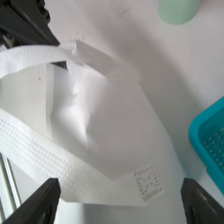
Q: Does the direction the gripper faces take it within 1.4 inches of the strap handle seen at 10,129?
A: No.
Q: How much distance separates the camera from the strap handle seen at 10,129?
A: 4.4 inches.
